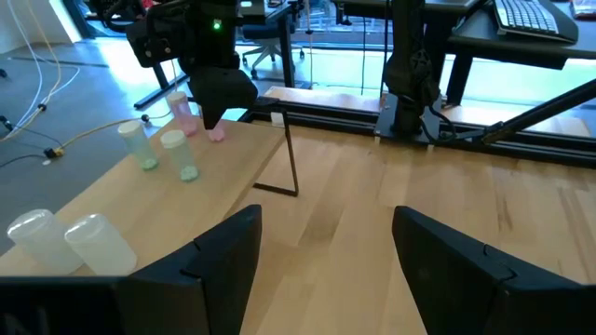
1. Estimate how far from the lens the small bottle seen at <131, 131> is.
approx. 0.356 m
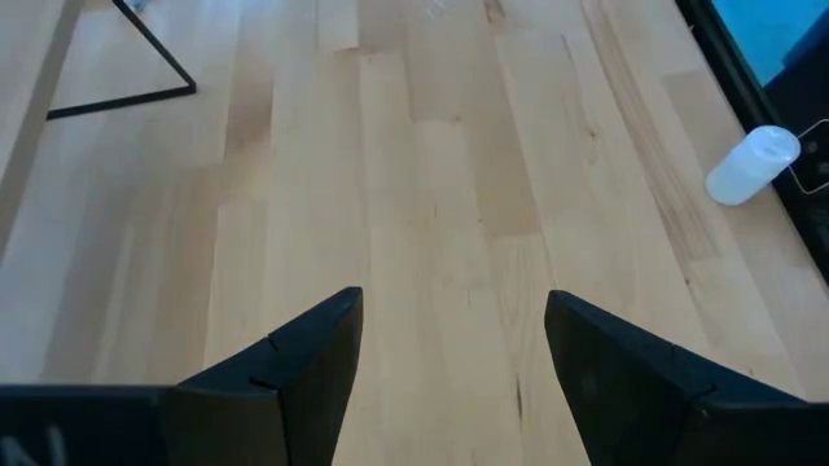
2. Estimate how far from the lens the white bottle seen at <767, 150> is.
approx. 0.282 m
